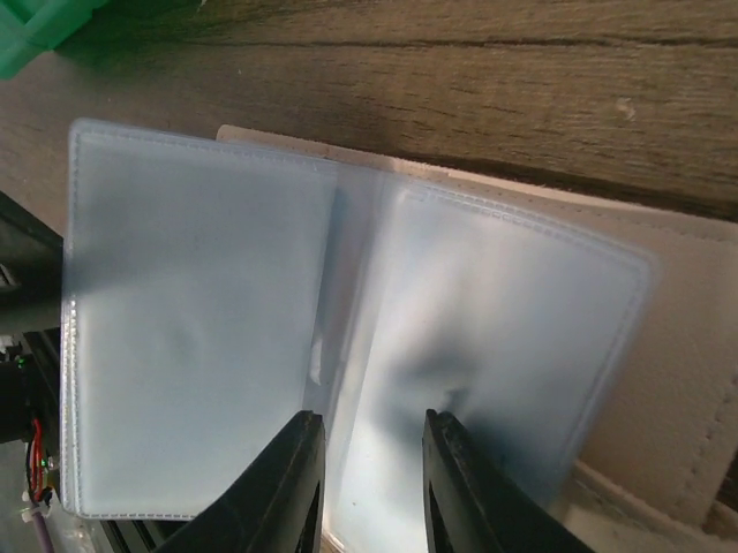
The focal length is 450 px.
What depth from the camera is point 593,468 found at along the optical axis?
79 mm

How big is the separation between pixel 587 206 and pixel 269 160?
0.217 feet

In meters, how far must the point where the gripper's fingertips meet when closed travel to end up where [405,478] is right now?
0.018

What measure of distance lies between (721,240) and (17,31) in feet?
0.998

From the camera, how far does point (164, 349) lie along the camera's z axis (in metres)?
0.103

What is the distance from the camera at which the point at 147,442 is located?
0.350 feet

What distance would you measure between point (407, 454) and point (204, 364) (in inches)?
2.06

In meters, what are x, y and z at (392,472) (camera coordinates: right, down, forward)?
(0.006, 0.047, 0.107)

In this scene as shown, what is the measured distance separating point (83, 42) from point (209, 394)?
0.279 meters

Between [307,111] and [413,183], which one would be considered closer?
[413,183]

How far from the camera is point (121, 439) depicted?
104mm

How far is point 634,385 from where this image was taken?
7.4 centimetres

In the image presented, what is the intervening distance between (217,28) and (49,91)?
0.849ft

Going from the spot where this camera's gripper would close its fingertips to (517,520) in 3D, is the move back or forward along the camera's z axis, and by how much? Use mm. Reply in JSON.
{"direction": "back", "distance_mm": 40}

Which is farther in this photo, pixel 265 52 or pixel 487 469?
pixel 265 52

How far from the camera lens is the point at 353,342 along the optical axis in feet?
0.373

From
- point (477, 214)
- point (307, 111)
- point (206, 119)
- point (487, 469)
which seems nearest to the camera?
point (487, 469)

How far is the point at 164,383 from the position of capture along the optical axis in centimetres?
10.5

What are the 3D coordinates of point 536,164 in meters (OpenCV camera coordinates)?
(0.033, -0.022, 0.087)

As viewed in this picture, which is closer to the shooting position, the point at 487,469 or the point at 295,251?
the point at 487,469

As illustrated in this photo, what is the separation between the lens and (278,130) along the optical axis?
14.3cm

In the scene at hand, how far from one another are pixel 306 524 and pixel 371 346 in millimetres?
42

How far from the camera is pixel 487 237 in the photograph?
86 mm

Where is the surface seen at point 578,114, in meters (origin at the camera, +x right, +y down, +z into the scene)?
(0.038, -0.029, 0.081)

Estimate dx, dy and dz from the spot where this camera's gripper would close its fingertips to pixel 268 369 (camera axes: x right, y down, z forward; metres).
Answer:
(-0.027, -0.011, 0.019)

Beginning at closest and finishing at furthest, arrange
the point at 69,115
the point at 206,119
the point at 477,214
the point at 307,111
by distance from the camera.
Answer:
the point at 477,214, the point at 307,111, the point at 206,119, the point at 69,115

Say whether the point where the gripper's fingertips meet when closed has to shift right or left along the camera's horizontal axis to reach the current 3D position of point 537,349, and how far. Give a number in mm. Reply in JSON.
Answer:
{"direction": "right", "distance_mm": 29}
